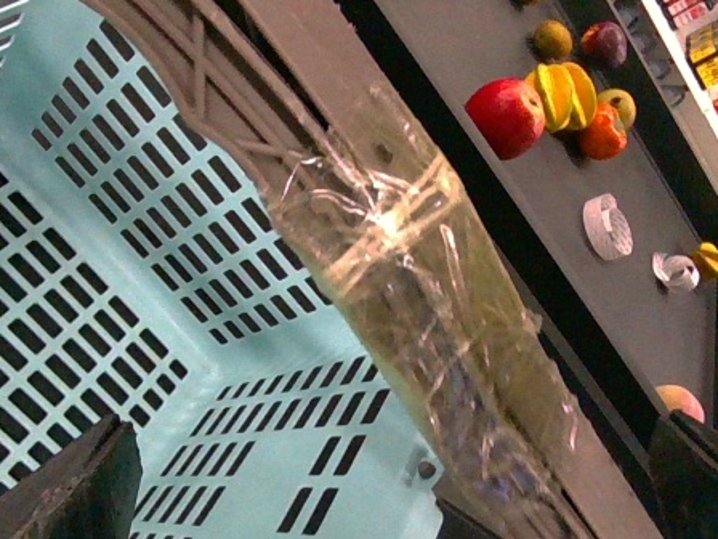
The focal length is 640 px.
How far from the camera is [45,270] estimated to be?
36.3 centimetres

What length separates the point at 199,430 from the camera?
1.241 feet

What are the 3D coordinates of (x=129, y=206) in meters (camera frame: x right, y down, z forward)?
(-0.135, -0.038, 0.373)

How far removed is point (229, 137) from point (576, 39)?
132.5 centimetres

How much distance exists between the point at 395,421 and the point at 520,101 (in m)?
0.628

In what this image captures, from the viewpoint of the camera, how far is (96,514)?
83 mm

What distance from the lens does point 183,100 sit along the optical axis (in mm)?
87

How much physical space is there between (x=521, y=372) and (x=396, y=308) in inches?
0.97

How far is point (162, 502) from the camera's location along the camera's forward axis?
0.329 metres

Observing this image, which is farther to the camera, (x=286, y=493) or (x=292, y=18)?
(x=286, y=493)

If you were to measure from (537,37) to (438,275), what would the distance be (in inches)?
44.31

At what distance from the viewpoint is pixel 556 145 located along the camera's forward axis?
3.444 feet

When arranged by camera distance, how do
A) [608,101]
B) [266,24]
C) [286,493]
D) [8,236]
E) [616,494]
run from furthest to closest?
[608,101] → [8,236] → [286,493] → [616,494] → [266,24]

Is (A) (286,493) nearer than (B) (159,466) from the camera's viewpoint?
Yes

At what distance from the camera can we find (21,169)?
0.369m

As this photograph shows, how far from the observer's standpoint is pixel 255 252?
363mm

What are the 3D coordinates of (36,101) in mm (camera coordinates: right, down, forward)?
(-178, -93, 350)

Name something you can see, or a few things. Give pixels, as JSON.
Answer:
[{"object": "clear-taped handle", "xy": [431, 307]}]
